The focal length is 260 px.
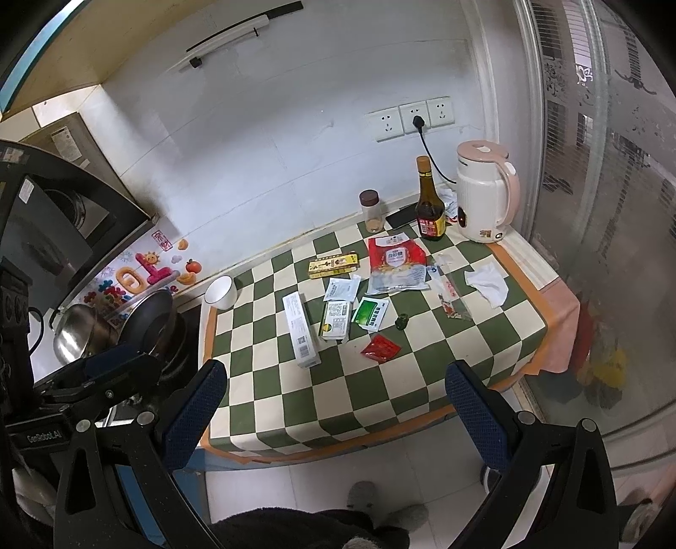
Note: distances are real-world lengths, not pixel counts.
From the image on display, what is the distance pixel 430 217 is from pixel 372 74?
0.450 metres

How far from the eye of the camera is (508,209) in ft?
1.640

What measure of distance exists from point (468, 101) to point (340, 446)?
1.119 m

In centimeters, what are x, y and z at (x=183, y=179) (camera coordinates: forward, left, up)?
(67.6, 48.1, 33.3)

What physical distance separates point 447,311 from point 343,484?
97.5 centimetres

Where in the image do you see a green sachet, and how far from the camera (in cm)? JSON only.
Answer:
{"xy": [371, 313], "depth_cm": 62.1}

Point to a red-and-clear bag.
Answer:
[397, 264]

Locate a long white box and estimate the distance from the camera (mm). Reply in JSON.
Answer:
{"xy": [301, 330], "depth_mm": 643}

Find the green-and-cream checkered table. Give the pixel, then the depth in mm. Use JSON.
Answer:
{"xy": [423, 380], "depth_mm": 477}

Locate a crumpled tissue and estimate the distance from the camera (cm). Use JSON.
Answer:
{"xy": [487, 281], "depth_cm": 55.4}

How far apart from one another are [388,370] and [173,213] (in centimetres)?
81.7

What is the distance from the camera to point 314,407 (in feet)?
1.694

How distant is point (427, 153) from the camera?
76.3cm

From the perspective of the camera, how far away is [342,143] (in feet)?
2.321

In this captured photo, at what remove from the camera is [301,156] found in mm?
714

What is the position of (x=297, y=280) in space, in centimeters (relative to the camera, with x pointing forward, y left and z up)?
(78.3, 11.7, 1.6)

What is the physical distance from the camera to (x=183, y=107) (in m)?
0.518

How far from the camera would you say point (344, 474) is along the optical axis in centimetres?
98.5

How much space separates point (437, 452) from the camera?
943mm

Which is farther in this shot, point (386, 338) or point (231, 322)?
point (231, 322)

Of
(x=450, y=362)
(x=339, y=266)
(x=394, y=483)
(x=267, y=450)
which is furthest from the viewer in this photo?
(x=394, y=483)

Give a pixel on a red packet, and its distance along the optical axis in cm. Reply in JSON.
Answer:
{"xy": [380, 347], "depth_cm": 55.4}

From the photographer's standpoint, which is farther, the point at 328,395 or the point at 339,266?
the point at 339,266
